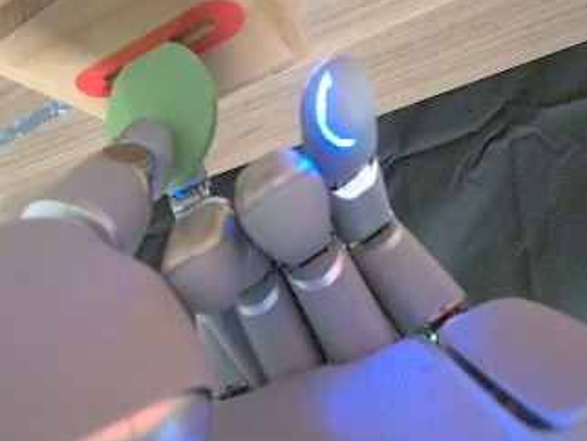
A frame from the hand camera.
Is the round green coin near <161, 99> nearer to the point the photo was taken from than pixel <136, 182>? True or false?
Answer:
false
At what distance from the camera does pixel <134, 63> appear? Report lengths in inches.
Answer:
It's 4.9 in away.
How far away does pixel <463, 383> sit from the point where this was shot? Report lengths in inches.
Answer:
Roughly 2.7 in from the viewpoint.
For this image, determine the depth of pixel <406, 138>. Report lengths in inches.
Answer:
I'd say 19.5 in.
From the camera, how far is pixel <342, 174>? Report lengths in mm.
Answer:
91 mm, roughly.
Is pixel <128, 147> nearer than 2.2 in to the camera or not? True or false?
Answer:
false
